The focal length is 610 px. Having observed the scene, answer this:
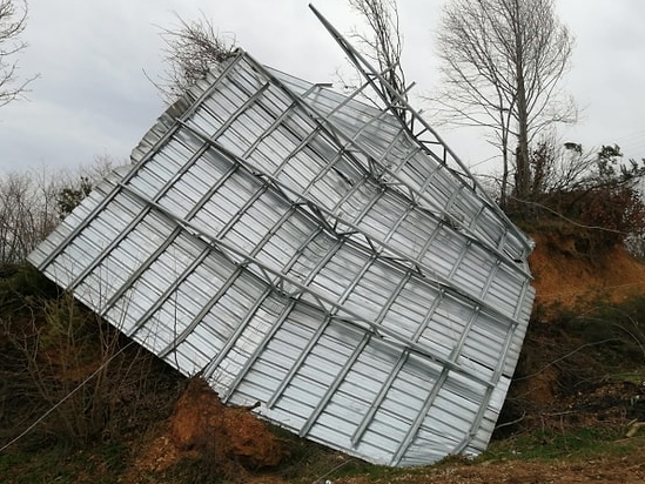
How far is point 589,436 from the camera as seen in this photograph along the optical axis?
11.0 metres

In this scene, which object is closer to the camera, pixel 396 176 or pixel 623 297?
pixel 396 176

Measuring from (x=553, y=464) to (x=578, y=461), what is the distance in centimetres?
48

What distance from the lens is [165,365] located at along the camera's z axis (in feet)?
38.9

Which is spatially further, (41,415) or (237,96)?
(237,96)

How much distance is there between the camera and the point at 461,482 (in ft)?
28.8

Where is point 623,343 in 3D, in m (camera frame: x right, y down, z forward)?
(7.78, 2.63, 15.97)

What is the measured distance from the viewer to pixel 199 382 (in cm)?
1094

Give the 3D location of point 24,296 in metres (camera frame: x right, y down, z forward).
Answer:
(-6.38, 1.17, 13.01)

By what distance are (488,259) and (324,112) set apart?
5461mm

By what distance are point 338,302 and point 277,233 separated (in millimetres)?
2042

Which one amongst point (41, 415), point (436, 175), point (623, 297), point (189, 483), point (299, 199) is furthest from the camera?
point (623, 297)

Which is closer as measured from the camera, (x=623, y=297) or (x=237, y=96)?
(x=237, y=96)

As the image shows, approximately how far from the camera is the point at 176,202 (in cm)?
1286

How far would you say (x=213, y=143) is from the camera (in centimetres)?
1345

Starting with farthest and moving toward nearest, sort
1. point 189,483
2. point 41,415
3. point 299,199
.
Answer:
1. point 299,199
2. point 41,415
3. point 189,483

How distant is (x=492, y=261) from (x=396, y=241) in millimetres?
2667

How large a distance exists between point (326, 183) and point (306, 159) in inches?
29.9

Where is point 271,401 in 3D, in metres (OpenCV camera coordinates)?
(-0.92, 2.89, 11.11)

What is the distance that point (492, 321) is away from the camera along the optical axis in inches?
531

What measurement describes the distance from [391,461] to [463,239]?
6.31 m

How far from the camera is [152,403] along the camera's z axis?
11227mm

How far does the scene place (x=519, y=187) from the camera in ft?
77.6
